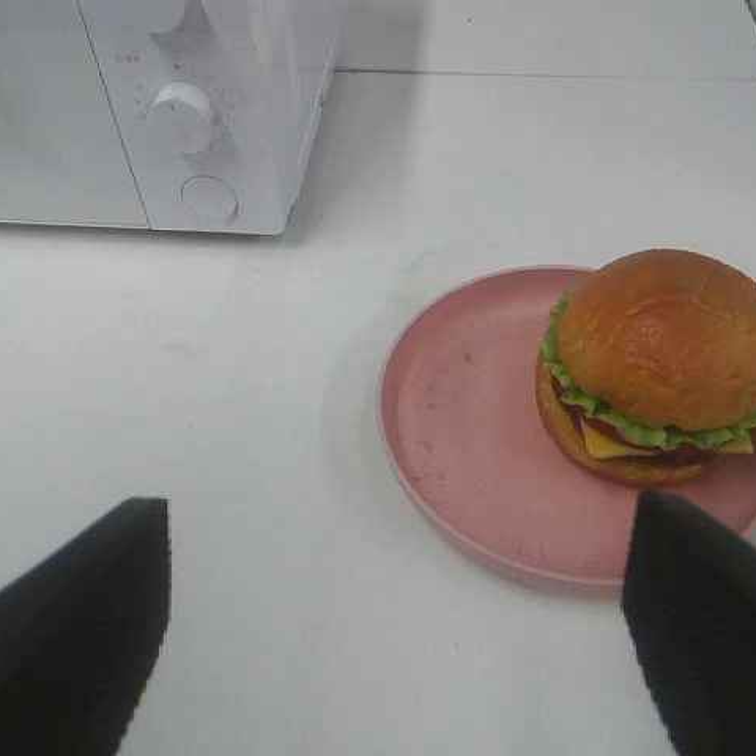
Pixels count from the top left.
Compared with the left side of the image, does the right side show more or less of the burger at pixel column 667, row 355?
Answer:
more
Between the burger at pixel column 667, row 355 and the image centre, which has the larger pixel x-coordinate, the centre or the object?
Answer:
the object
